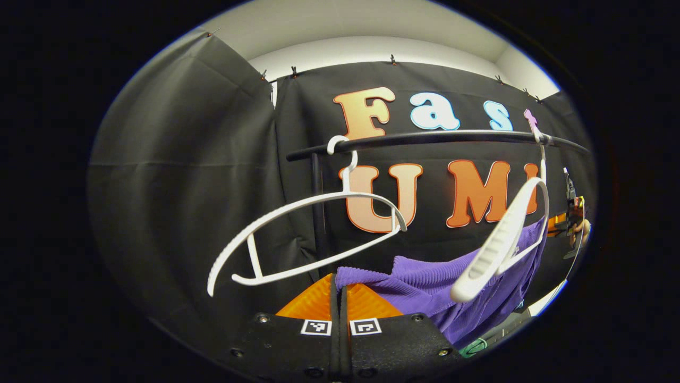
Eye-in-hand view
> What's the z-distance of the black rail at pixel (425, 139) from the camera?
Around 18.3 cm.
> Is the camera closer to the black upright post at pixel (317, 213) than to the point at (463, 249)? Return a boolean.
True
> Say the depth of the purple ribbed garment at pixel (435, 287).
Around 13.9 cm.
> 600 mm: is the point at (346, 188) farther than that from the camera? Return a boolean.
False
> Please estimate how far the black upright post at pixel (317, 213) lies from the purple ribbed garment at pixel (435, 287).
Around 20.1 cm.
